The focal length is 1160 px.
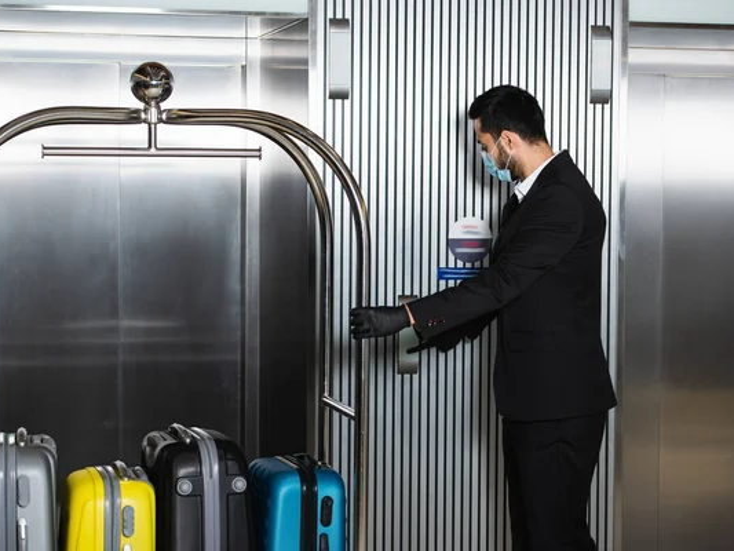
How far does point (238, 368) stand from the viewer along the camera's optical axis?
15.8 feet

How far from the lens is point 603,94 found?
175 inches

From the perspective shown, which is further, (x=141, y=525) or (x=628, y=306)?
(x=628, y=306)

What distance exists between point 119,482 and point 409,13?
6.87ft

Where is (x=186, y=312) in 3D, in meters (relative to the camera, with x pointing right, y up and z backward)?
(-0.74, -0.15, -4.75)

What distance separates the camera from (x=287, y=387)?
14.9 feet

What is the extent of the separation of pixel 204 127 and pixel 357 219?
160 centimetres

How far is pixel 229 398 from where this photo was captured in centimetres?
483

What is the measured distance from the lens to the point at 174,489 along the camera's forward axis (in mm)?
3150

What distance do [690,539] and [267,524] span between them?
2396mm

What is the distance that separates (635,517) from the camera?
4931 millimetres

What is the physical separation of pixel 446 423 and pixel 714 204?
1.51 m

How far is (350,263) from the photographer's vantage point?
14.1ft

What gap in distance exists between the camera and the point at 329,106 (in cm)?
423

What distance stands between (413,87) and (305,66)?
0.41 m

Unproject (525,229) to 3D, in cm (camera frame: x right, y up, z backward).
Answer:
(51, 15, -373)

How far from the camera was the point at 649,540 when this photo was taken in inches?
195

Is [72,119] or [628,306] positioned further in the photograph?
[628,306]

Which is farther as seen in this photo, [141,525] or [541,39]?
[541,39]

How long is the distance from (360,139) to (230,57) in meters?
0.78

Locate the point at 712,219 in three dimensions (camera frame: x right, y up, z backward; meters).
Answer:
(1.45, 0.23, -4.90)
